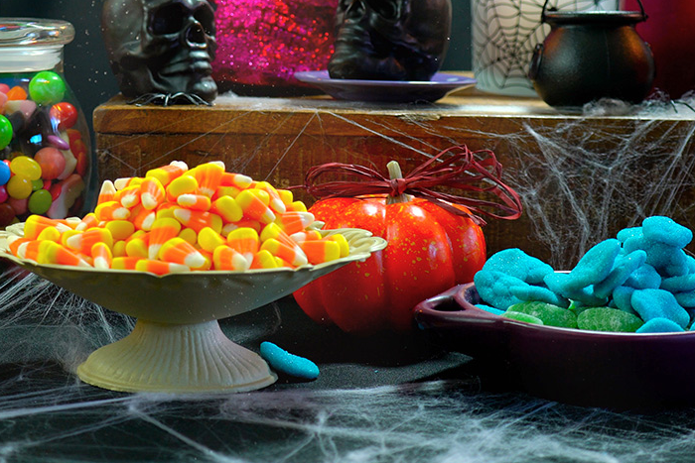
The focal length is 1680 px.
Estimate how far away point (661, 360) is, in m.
0.863
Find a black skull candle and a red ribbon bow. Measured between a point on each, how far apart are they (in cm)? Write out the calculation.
Black skull candle: pixel (161, 37), depth ≈ 111.6 cm
Red ribbon bow: pixel (429, 180), depth ≈ 103.1 cm
Difference across the image ≈ 19.2 cm
Depth difference = 111.6 - 103.1 = 8.5 cm
Distance = sqrt(difference across the image^2 + depth difference^2) = sqrt(19.2^2 + 8.5^2) = 21.0 cm
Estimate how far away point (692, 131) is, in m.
1.066
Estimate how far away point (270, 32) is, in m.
1.214
